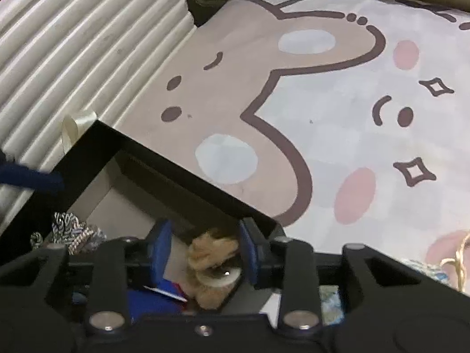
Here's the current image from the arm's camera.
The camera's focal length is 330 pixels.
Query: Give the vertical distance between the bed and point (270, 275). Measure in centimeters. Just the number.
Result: 14.1
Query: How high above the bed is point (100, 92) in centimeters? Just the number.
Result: 4.3
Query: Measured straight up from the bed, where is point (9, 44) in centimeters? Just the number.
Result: 16.0
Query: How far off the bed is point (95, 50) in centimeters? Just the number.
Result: 8.5
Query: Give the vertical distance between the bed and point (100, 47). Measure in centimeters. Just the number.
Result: 8.2
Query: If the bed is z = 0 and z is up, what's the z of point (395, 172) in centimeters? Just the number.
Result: 0.0
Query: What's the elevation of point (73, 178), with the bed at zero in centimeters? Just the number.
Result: 4.5
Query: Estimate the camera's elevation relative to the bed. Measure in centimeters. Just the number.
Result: 23.8
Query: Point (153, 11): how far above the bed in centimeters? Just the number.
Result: 6.4
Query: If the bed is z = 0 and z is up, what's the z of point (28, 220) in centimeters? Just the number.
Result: 5.5
